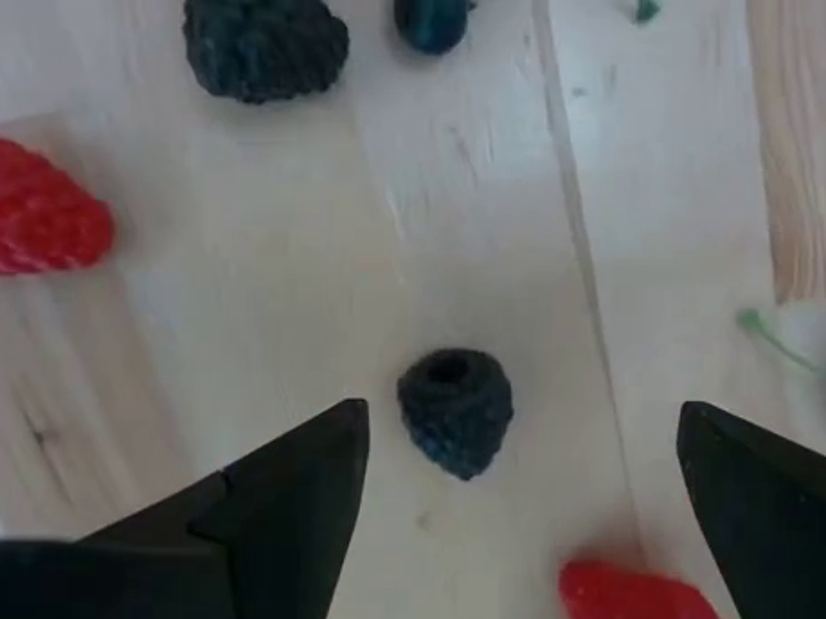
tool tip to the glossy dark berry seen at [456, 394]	15 mm.
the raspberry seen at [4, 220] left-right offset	86 mm left.
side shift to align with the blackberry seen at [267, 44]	44 mm left.
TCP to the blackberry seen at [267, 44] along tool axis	8 mm.
